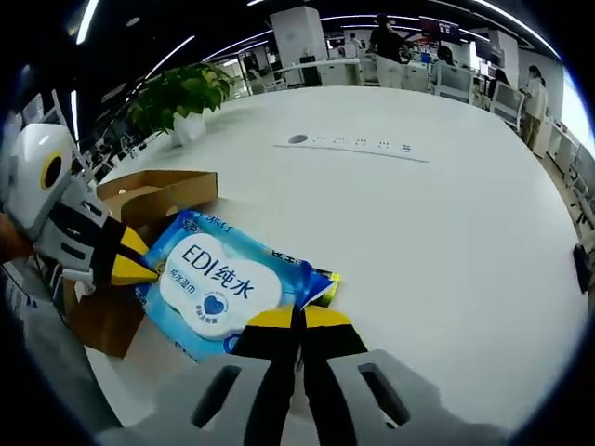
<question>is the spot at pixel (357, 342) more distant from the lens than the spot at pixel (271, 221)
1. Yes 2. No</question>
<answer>2</answer>
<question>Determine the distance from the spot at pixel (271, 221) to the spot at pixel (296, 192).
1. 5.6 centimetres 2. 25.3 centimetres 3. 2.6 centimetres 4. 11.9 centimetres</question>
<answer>1</answer>
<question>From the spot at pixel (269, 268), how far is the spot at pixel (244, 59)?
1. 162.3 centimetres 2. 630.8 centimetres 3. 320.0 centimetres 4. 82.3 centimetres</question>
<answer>2</answer>
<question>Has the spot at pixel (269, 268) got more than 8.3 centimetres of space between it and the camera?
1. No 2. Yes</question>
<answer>2</answer>
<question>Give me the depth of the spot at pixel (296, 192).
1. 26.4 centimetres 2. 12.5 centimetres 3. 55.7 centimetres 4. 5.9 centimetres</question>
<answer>1</answer>
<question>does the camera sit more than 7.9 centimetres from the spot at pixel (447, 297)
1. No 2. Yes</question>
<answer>2</answer>
